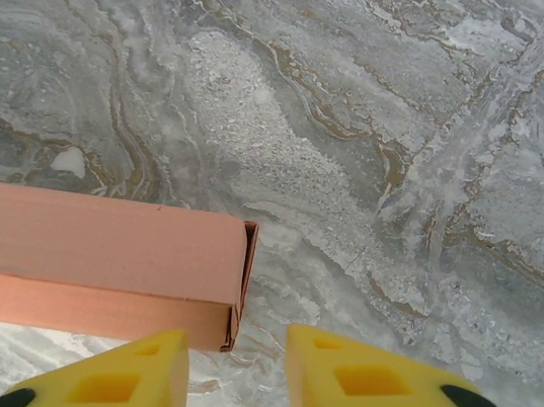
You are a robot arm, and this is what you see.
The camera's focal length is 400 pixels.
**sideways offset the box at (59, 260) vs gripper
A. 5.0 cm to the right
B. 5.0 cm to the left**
B

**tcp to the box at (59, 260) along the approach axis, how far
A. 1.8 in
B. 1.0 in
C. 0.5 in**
B

